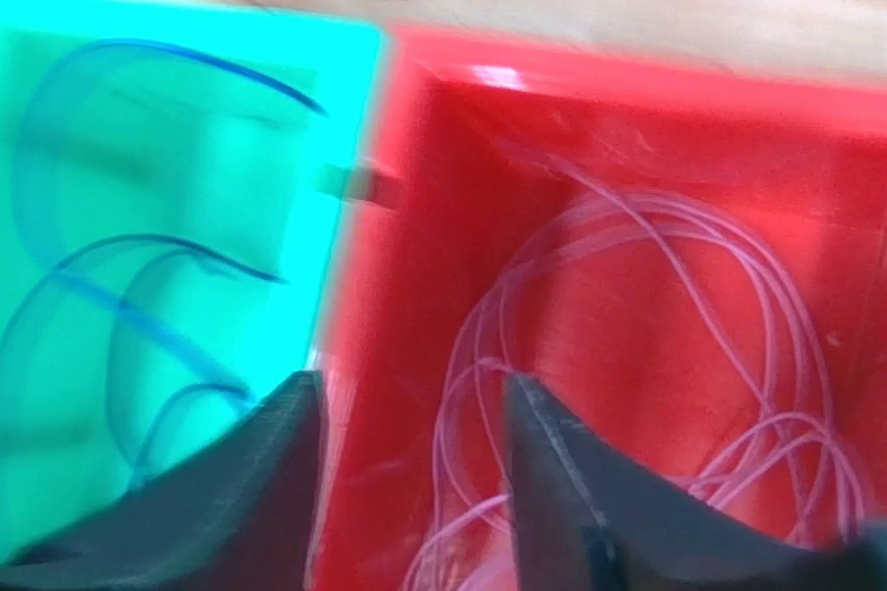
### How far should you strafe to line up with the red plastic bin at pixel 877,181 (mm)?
right by 93 mm

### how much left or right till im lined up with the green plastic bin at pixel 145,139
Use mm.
left by 87 mm

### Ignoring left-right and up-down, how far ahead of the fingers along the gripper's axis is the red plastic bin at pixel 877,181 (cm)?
~4.3 cm

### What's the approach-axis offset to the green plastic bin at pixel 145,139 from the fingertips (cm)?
~13.1 cm

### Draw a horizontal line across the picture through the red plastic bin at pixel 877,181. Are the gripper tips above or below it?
below

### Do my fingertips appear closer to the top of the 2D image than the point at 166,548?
yes

